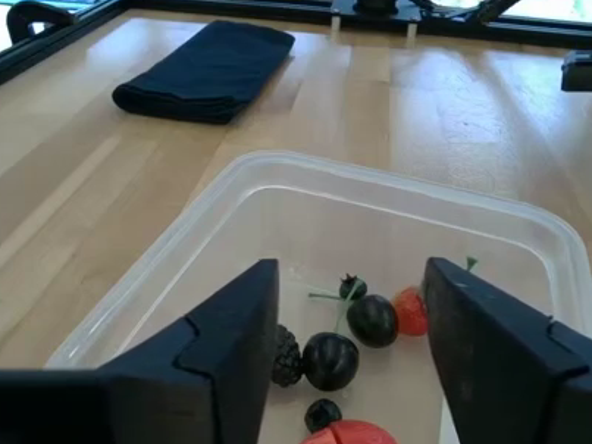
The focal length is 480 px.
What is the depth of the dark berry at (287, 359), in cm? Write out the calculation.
True size: about 2.5 cm
Opposite edges: (287, 330), (287, 385)
Size in pixels = 385 - 330 = 55 px
Distance = focal length * true size / size in pixels = 480 * 2.5 / 55 = 21.8 cm
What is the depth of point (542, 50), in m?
0.655
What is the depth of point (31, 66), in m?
0.499
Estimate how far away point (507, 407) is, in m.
0.068
